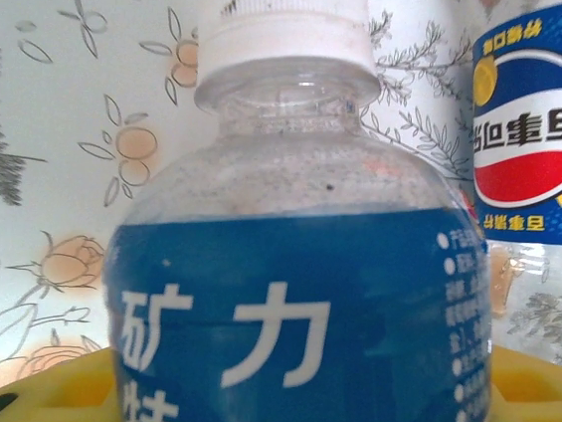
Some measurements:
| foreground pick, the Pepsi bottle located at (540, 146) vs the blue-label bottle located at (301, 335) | blue-label bottle |
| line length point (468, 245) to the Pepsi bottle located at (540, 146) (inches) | 3.2 |
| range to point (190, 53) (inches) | 5.4 |
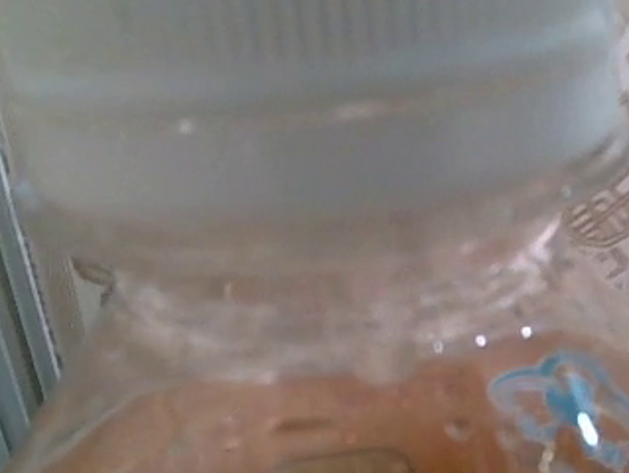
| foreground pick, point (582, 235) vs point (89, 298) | point (582, 235) |
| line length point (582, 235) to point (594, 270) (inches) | 0.6 |
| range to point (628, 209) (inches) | 12.3 |
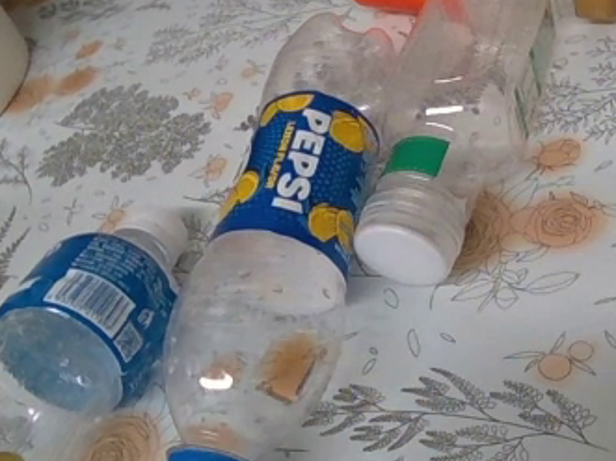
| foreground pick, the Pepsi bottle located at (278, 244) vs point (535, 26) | Pepsi bottle located at (278, 244) |
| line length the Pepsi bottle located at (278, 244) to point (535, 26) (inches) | 6.0 |
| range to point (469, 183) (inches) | 11.1 |
